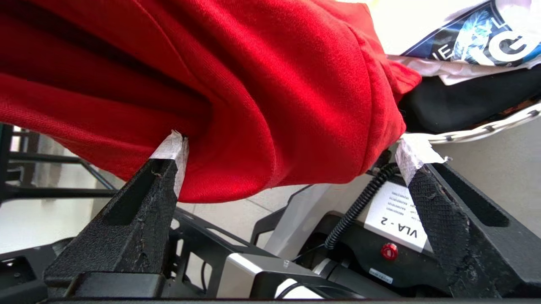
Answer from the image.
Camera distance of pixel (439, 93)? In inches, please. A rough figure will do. About 15 in.
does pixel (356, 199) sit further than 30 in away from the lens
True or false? False.
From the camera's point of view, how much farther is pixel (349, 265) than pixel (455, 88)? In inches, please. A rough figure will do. About 6 in.
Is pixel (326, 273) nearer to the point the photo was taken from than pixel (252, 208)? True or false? True.
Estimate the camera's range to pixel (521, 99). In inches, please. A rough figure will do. About 13 in.
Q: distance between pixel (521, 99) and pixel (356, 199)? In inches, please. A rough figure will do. About 11 in.
